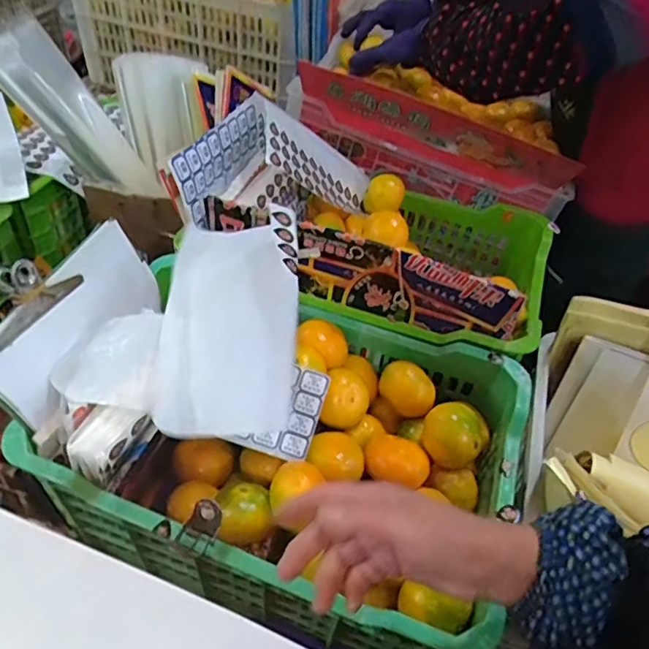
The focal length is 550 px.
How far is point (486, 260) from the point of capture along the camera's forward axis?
1.037 meters

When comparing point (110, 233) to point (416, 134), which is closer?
point (110, 233)

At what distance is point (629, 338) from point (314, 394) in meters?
0.423

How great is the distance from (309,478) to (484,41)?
694 millimetres

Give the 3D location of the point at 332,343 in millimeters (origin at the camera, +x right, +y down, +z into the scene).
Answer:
(9, 21, 636)

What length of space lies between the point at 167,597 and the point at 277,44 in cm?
136.2

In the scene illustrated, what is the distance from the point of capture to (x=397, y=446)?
1.935 ft

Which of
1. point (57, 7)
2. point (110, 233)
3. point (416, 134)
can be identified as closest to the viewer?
point (110, 233)

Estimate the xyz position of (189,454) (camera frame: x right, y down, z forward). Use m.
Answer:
(-0.150, 0.144, 0.613)

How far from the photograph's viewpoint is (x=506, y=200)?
3.325 feet

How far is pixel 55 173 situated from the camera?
82.8 cm

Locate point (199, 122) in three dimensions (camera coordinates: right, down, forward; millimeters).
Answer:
(-185, -300, 820)

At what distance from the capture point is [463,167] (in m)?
1.006

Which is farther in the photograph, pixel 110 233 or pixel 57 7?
pixel 57 7

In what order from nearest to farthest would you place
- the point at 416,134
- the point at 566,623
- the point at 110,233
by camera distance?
the point at 566,623 < the point at 110,233 < the point at 416,134

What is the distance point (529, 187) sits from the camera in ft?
3.230

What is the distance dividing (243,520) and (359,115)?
74.9cm

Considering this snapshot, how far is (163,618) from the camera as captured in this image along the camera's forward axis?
363 mm

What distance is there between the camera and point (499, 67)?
0.815m

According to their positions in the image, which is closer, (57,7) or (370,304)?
(370,304)

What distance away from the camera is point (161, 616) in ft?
1.191

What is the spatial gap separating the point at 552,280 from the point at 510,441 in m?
0.594

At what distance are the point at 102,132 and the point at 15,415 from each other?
0.430m
